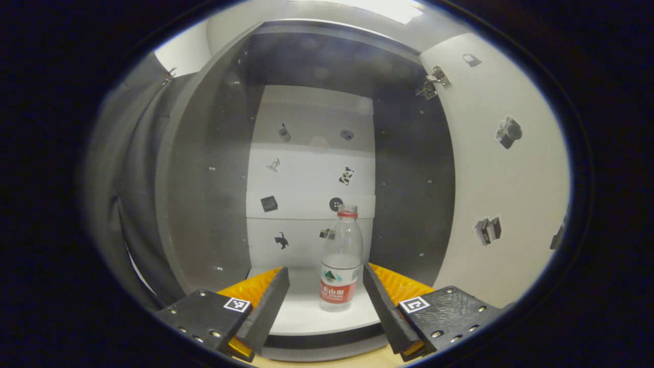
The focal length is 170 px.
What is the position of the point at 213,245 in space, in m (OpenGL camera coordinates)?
(-0.163, -0.097, -0.182)

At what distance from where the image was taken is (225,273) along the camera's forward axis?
197 mm

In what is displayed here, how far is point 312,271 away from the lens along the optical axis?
0.406 m

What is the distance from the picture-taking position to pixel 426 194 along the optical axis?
0.902ft

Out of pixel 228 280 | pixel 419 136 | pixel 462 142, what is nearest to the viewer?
pixel 462 142

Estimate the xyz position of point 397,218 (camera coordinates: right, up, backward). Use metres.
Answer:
(0.173, -0.088, -0.361)

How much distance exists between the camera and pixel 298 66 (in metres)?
0.303

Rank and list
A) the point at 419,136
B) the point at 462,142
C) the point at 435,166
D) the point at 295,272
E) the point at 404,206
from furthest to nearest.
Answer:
the point at 295,272 > the point at 404,206 > the point at 419,136 > the point at 435,166 > the point at 462,142

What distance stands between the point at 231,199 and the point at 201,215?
0.406 ft

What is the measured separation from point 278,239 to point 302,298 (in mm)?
194

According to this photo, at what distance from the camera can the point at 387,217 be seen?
404 mm

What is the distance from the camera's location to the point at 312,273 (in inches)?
15.49

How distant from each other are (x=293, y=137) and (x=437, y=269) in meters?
0.494

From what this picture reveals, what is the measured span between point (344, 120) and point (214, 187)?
1.397ft

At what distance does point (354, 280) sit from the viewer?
222 mm

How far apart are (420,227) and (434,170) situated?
13.1cm

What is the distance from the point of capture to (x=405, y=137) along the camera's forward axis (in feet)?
1.116

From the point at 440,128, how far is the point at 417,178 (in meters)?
0.127

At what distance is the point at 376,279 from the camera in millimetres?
108

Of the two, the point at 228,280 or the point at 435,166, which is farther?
the point at 435,166

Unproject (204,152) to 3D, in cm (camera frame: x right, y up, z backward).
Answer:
(-15.2, 4.9, -15.9)

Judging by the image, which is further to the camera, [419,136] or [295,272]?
[295,272]

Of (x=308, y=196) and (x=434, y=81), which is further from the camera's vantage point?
(x=308, y=196)
